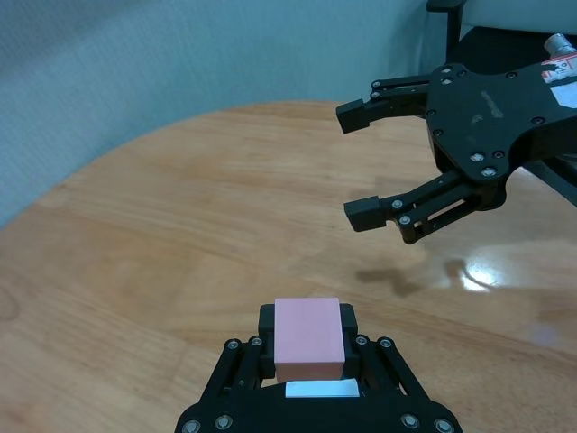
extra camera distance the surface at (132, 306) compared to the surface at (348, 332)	13.7 cm.
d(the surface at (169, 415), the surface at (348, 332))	15.5 cm.
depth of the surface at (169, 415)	23.5 cm.
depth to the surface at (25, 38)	34.2 cm.
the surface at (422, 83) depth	21.4 cm.
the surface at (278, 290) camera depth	28.0 cm.
